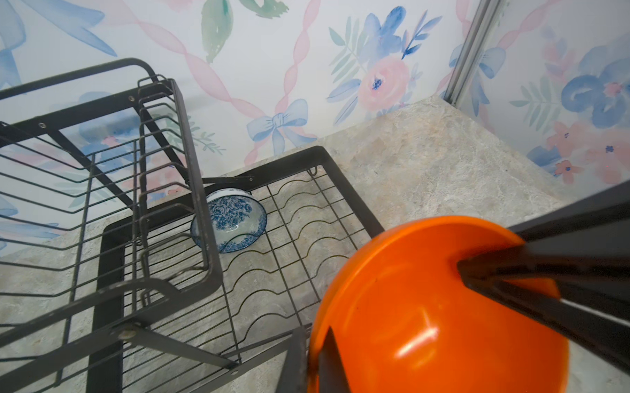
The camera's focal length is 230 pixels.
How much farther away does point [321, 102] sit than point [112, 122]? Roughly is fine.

about 148 millimetres

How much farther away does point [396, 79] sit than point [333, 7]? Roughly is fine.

about 161 millimetres

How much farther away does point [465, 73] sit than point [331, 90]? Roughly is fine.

about 102 millimetres

